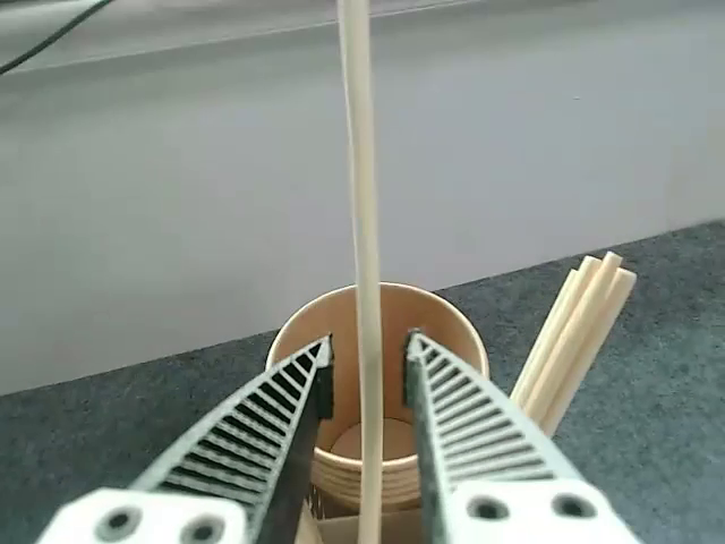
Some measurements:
- The surface at (8, 98) vs the surface at (401, 238): is the first one nearer the camera? Write 1 for yes and 0 for no.
- 1
- How far is the surface at (337, 260) from me, looking through this camera? A rough figure will do.
- The depth is 0.41 m.
- Compute the depth of the surface at (709, 376) in camera coordinates. A rough figure will do.
- Roughly 0.37 m from the viewpoint.
- What's the depth of the surface at (210, 92) in this frame? A rough figure will do.
- 0.31 m or so.
- Which is farther from the spot the photo was taken from, the surface at (690, 517) or the surface at (556, 285)?
- I'd go with the surface at (556, 285).
